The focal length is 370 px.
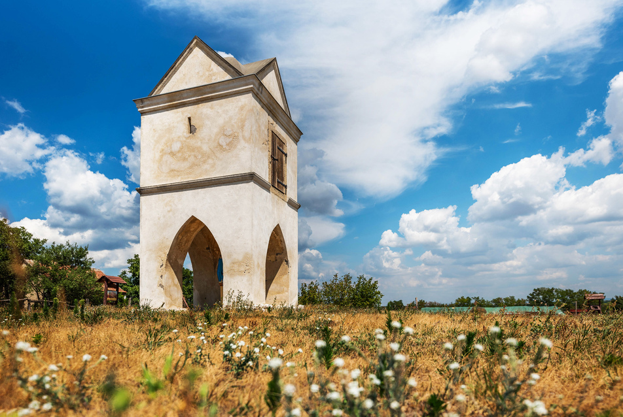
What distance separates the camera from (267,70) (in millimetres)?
14891

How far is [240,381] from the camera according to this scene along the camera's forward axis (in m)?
3.46

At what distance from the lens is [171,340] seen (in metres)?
5.27

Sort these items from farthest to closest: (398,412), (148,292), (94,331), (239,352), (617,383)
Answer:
(148,292)
(94,331)
(239,352)
(617,383)
(398,412)

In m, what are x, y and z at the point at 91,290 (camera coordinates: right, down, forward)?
(-22.33, 8.33, 37.91)

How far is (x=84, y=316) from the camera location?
7.76m

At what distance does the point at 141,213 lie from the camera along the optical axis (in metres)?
13.8

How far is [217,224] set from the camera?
12719 mm

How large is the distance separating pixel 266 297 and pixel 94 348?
33.7ft

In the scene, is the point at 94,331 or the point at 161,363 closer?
the point at 161,363

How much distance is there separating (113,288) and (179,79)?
37979mm

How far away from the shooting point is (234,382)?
3.46m

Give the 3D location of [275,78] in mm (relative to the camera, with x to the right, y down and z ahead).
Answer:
(-1520, -5566, 15938)

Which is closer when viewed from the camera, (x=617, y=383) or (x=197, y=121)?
(x=617, y=383)

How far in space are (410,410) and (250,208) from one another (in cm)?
984

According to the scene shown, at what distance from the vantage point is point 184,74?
14.3m

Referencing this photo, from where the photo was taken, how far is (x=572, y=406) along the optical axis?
3.04m

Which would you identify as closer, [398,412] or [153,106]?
[398,412]

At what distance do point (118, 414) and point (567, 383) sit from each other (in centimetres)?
392

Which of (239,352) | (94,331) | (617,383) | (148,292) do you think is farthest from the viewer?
(148,292)

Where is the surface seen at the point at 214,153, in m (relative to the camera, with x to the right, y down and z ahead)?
(-3.41, -1.92, 13.12)

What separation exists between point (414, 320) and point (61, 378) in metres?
6.35

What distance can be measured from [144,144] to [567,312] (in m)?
14.2
